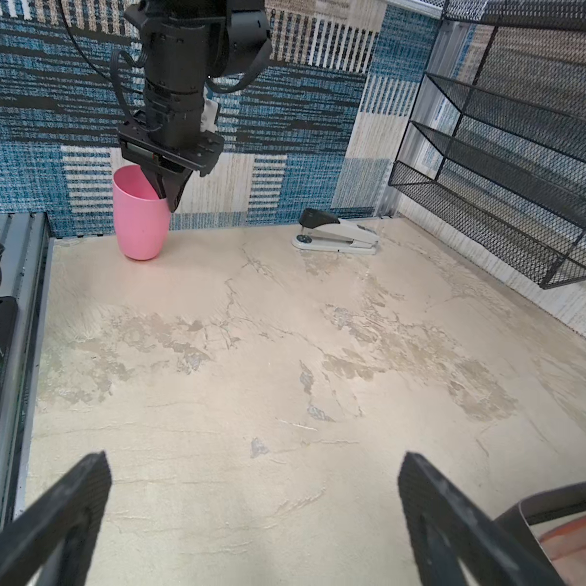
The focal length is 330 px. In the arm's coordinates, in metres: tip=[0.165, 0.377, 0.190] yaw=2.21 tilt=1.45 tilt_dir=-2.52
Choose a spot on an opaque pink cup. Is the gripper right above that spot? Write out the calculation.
Opaque pink cup: at (141, 219)
Going straight down, the gripper lands: below the picture
Error right in the picture: about -0.138 m
Error up in the picture: about 0.353 m
Picture right, in the arm's axes = (cos(yaw), sin(yaw)) = (cos(2.21), sin(2.21)) = (-0.597, 0.803)
Picture up, in the arm's axes = (-sin(yaw), cos(yaw)) = (-0.803, -0.597)
Move = error right * picture right + error up * picture up = -0.138 * (-0.597, 0.803) + 0.353 * (-0.803, -0.597) = (-0.201, -0.322) m
Target = tip + move = (0.165, 0.377) + (-0.201, -0.322) = (-0.036, 0.055) m
Distance to move = sqrt((-0.201)^2 + (-0.322)^2) = 0.380 m
Lined up (within 0.02 m)? 0.380 >= 0.02, so no
